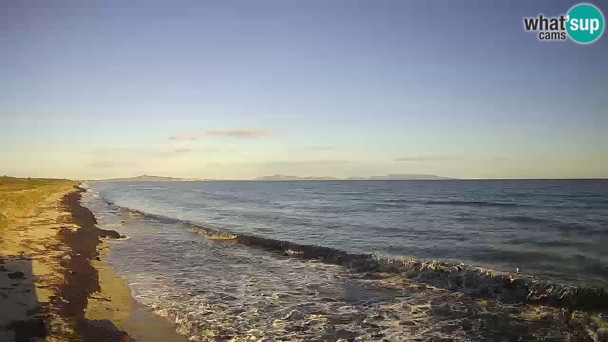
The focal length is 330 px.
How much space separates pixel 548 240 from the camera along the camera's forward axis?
853 inches

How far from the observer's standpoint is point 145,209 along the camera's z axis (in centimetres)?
4838

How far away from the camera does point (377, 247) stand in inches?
792

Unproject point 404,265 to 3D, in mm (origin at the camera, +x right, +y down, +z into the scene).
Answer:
(4706, 4396, 15461)

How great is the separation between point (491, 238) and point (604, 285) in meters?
9.73

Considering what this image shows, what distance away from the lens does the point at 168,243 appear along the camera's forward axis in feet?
70.4

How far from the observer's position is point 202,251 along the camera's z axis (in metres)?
19.2

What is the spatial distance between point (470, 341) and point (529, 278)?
7.24 m

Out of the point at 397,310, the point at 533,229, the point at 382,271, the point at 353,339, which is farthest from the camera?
the point at 533,229

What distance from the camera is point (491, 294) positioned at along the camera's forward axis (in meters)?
12.2

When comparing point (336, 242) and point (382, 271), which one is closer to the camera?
point (382, 271)

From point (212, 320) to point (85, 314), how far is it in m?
3.36

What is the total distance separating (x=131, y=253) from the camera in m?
18.1

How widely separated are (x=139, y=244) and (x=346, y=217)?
20744 millimetres

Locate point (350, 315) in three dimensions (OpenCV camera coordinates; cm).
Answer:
(142, 439, 1007)

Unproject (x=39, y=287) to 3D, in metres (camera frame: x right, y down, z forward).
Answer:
(-8.33, 3.67, 10.45)

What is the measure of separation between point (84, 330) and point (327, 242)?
15.5 metres

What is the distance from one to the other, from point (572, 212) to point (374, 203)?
25022 millimetres

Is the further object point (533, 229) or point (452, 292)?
point (533, 229)

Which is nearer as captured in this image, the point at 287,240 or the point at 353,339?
the point at 353,339

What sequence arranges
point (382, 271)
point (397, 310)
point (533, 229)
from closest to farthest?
point (397, 310), point (382, 271), point (533, 229)

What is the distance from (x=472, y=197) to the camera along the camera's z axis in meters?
63.5

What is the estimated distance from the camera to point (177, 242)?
21891mm
